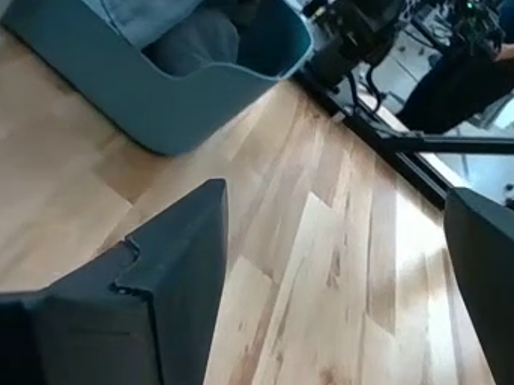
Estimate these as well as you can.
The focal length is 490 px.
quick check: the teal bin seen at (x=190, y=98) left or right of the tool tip left
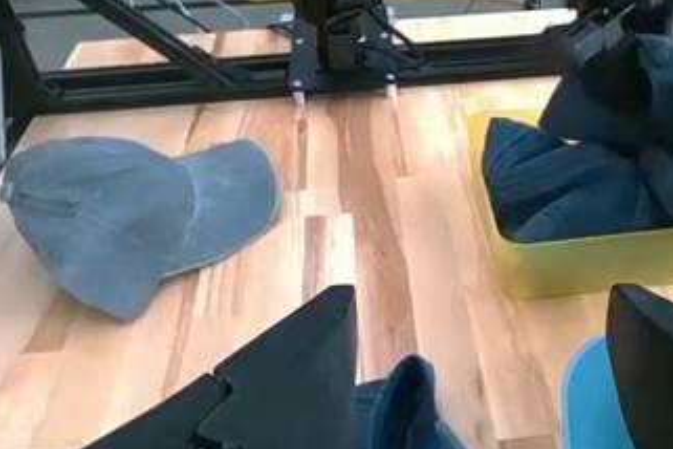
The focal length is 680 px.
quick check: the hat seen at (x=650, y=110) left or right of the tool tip right
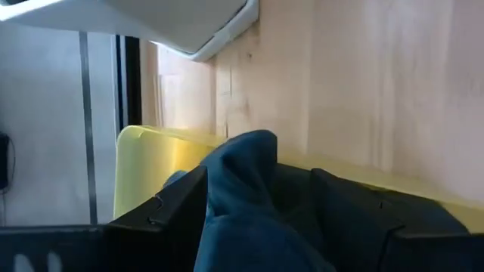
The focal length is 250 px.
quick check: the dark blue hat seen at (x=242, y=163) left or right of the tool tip left
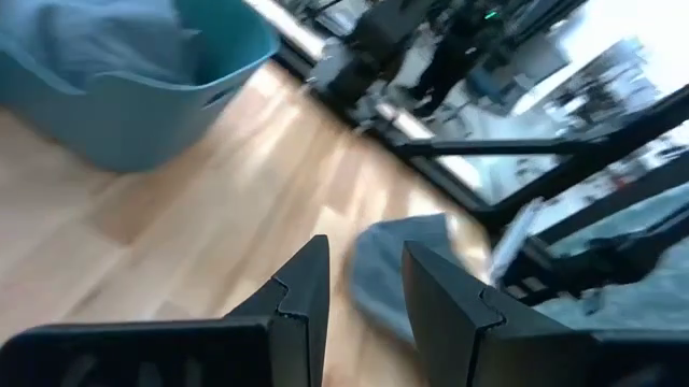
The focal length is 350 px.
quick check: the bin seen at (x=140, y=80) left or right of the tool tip left
